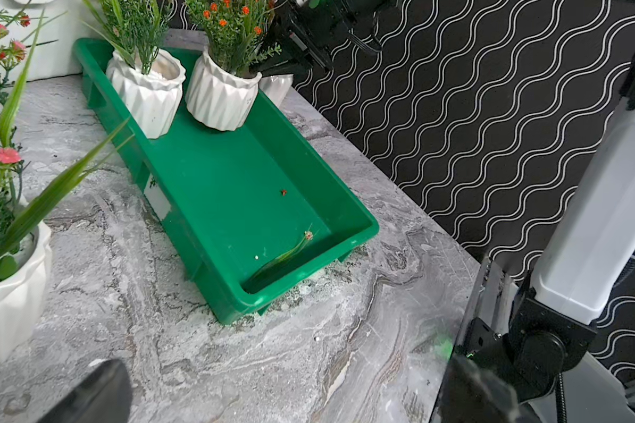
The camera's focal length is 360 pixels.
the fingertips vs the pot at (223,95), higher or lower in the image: lower
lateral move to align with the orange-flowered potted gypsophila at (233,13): 6.9 centimetres to the left
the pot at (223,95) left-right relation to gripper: left
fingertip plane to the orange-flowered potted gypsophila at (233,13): 42.3 centimetres
